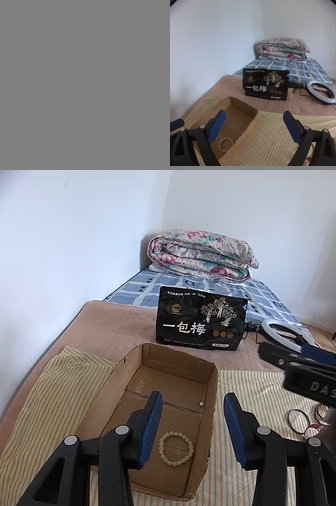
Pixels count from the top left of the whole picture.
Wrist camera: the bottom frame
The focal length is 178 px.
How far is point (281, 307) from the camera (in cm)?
102.3
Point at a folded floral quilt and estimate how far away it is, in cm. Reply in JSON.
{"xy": [202, 255], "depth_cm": 103.7}
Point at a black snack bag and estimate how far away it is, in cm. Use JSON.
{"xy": [201, 318], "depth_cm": 46.0}
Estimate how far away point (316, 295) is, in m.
1.567
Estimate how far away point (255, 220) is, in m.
1.199
